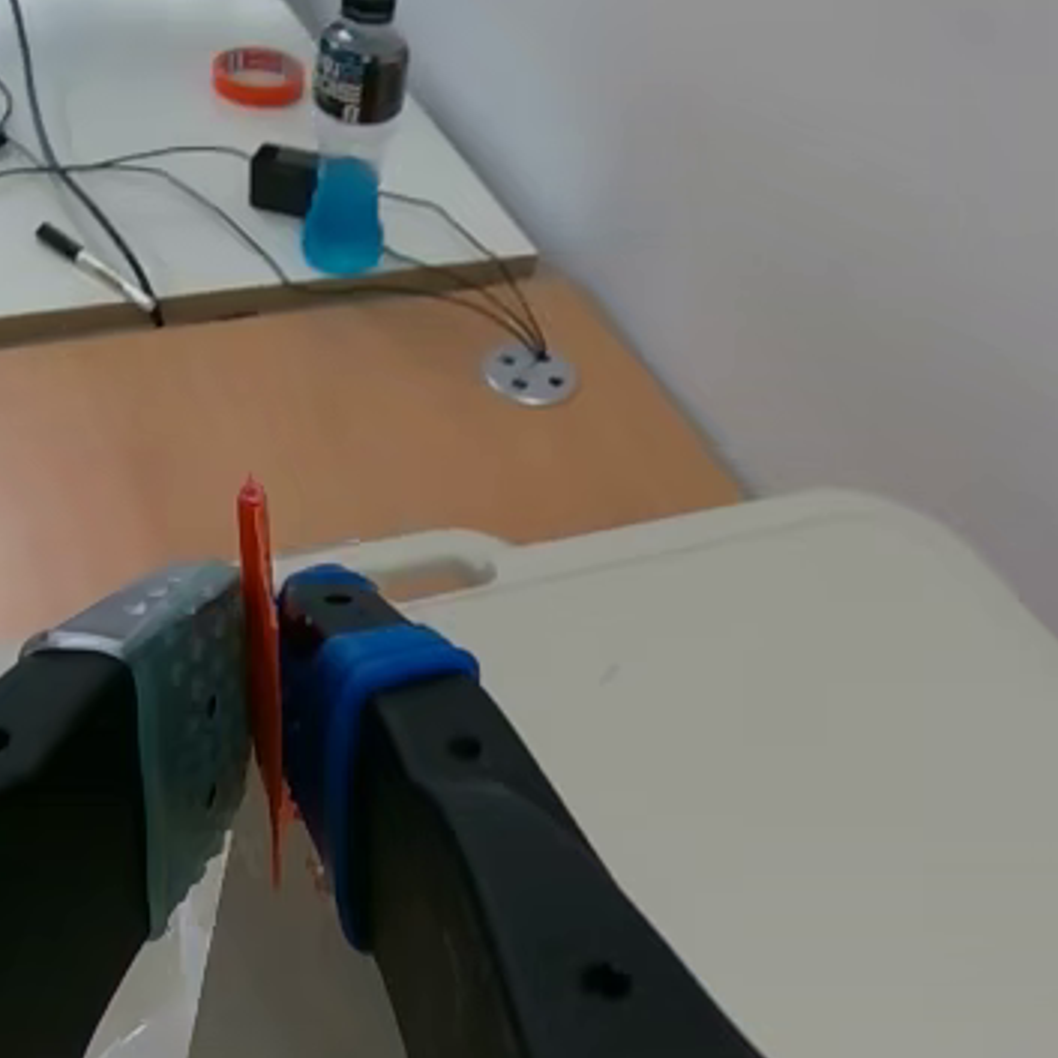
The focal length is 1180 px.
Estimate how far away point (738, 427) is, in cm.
85.8
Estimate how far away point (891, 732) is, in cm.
45.3
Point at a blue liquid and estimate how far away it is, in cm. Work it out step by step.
Position in the image: (343, 244)
Edge pixels: (343, 160), (343, 274)
Apparent size = 274 - 160 = 114 px
True size: about 8.9 cm
Depth = focal length * true size / apparent size = 1180 * 8.9 / 114 = 92.1 cm
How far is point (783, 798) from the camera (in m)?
0.428
